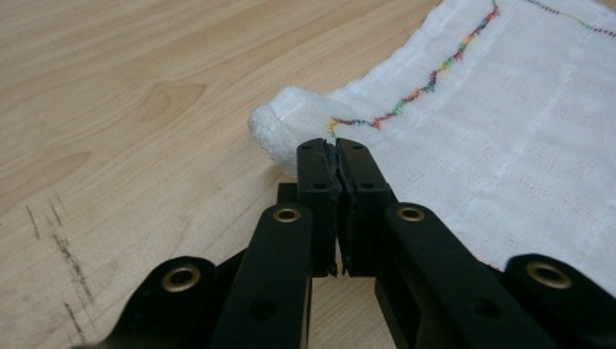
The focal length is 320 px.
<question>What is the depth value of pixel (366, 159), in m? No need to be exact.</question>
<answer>0.10 metres</answer>
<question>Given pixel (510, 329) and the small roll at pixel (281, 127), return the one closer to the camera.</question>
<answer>Pixel (510, 329)</answer>
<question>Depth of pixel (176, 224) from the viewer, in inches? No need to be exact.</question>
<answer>5 inches</answer>
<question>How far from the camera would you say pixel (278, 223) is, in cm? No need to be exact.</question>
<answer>7 centimetres</answer>
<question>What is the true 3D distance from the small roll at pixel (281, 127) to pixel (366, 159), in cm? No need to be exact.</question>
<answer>5 centimetres</answer>
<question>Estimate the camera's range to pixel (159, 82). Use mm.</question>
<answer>173 millimetres</answer>
